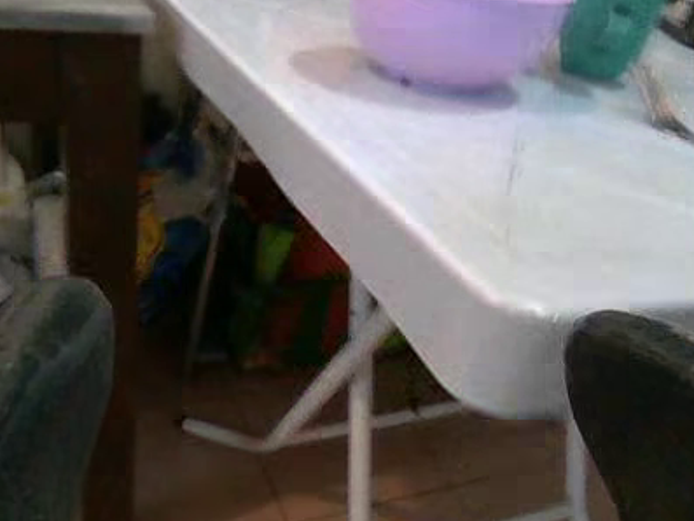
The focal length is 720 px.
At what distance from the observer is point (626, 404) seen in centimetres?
8.9

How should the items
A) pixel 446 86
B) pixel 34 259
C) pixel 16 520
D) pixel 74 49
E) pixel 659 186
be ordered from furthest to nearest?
pixel 34 259
pixel 74 49
pixel 446 86
pixel 659 186
pixel 16 520

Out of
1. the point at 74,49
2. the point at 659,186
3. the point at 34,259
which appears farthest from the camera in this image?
the point at 34,259

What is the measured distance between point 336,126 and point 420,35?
89mm

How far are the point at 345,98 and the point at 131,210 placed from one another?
28.7cm

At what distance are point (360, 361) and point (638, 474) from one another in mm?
653

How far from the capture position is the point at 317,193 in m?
0.356

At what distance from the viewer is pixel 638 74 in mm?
500

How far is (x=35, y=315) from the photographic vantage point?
0.262ft

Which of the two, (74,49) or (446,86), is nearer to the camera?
(446,86)

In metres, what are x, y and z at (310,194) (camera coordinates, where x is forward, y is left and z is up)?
(0.365, 0.019, 0.033)

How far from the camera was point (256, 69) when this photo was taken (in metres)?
0.445

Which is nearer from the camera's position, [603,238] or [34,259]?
[603,238]

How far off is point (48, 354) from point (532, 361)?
196mm

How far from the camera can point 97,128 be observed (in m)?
0.570

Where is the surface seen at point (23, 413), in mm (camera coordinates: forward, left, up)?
(65, 31, -14)

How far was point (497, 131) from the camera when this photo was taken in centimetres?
40.7

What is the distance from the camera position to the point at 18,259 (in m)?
0.962

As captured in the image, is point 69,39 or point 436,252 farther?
point 69,39

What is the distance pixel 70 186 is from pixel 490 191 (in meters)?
0.400

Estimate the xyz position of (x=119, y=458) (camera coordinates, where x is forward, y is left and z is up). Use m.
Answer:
(0.789, 0.259, -0.226)

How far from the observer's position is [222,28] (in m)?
0.523

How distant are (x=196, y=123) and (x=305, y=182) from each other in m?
0.662
